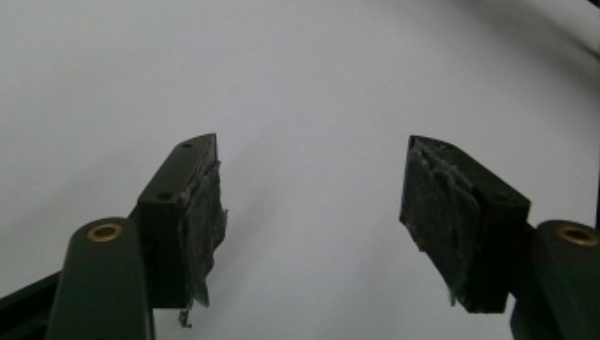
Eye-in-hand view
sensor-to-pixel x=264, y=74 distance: 0.191 m
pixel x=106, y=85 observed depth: 0.156 m
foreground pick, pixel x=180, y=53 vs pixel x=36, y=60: pixel x=36, y=60
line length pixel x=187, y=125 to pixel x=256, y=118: 0.032 m
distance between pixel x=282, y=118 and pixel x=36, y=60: 0.108 m
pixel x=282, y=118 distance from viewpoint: 0.181 m
